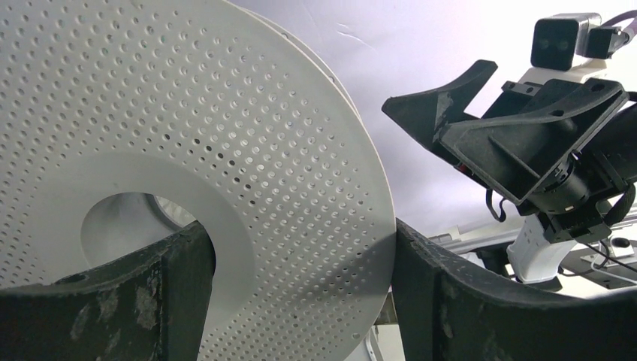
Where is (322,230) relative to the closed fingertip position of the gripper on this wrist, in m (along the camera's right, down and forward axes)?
(0.008, 0.000, -0.030)

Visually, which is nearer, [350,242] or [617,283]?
[350,242]

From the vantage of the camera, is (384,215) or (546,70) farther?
(546,70)

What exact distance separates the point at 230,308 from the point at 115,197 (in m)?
0.06

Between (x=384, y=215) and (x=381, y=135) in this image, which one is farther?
(x=381, y=135)

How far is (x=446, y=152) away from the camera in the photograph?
314 millimetres

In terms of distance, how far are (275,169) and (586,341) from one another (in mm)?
88

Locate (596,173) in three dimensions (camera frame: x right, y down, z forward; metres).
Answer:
(0.264, -0.009, 0.303)

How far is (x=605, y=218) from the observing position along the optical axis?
32.8 centimetres

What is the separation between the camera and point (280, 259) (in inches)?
4.81

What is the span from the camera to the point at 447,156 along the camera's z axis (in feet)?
1.03

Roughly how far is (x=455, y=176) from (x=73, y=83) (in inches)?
29.40

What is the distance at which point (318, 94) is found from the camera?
101 mm

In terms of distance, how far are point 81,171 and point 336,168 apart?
0.09 meters

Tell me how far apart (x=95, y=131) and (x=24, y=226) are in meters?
0.05

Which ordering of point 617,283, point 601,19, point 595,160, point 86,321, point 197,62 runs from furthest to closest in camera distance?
point 617,283, point 595,160, point 601,19, point 197,62, point 86,321

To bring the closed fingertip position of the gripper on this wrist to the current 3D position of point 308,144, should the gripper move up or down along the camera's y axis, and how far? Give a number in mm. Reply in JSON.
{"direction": "up", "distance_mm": 30}

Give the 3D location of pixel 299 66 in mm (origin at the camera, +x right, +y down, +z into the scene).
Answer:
(-6, -35, 98)

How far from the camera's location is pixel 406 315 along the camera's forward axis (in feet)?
0.37

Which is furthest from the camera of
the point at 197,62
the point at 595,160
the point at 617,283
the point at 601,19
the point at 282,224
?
the point at 617,283

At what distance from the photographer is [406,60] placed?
61.6 cm

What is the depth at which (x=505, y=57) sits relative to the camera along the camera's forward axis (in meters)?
0.60

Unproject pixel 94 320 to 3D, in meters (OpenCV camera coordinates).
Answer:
(-0.043, 0.027, 0.062)

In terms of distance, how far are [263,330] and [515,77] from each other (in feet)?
2.23

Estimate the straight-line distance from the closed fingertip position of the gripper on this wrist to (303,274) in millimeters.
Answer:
31

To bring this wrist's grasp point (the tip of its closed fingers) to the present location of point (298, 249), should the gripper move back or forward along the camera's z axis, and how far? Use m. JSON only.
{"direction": "back", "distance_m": 0.029}

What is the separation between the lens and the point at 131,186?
0.370ft
